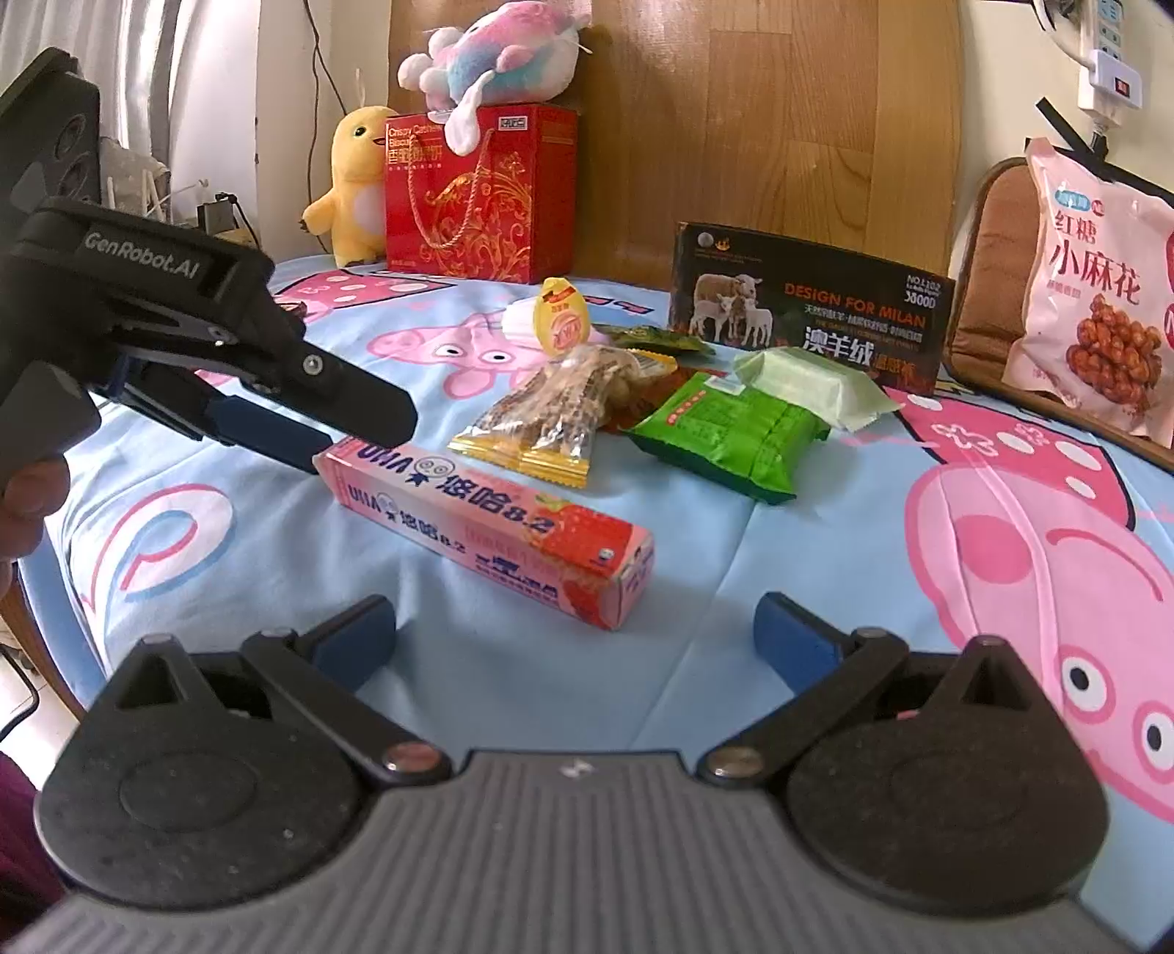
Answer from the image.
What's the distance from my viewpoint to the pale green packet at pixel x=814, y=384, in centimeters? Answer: About 26.3 centimeters
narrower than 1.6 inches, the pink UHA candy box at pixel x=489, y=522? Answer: Yes
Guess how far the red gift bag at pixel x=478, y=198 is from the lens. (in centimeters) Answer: About 51.9 centimeters
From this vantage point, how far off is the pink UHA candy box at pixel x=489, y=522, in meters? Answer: About 0.150 meters
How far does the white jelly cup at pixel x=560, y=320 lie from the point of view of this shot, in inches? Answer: About 12.3 inches
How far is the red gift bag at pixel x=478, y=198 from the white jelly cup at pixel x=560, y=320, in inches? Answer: About 11.8 inches
